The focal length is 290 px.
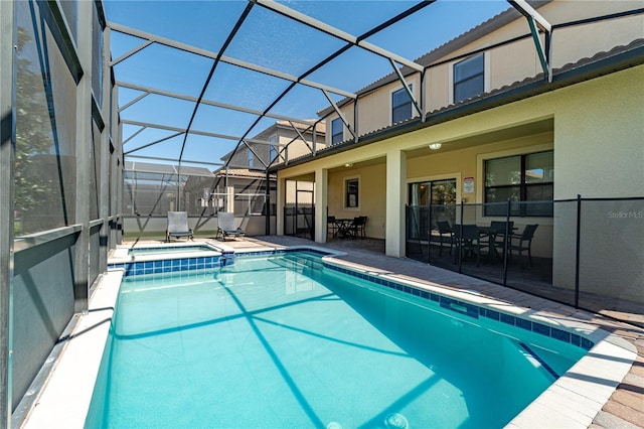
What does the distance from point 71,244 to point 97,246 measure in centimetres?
182

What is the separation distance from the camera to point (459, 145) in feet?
25.2

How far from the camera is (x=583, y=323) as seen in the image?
126 inches

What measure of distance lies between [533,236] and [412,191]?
4.86 metres

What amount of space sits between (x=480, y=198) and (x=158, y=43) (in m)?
8.59

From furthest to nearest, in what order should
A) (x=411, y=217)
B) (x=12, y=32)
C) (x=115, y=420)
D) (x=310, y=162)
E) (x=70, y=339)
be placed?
(x=310, y=162), (x=411, y=217), (x=70, y=339), (x=115, y=420), (x=12, y=32)

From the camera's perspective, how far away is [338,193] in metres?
14.1

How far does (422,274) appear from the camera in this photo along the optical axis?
5605mm

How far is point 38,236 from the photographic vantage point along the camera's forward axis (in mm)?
1880

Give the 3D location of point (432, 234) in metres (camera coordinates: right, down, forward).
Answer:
(2.53, 0.45, 6.67)

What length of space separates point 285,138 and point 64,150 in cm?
1339

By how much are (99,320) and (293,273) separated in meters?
4.39

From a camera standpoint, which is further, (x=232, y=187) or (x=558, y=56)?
(x=232, y=187)

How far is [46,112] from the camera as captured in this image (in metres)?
2.10

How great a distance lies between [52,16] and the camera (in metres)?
2.26

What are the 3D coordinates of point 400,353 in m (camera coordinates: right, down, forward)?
(0.92, 1.62, 3.38)

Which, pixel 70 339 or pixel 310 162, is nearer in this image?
pixel 70 339

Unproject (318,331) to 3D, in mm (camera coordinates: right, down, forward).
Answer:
(-48, 1584, 3924)

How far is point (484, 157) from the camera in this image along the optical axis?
319 inches

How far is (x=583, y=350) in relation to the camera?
293cm

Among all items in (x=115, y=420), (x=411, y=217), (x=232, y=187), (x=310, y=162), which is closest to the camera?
(x=115, y=420)

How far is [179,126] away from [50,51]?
7.93 metres

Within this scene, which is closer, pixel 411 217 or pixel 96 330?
pixel 96 330
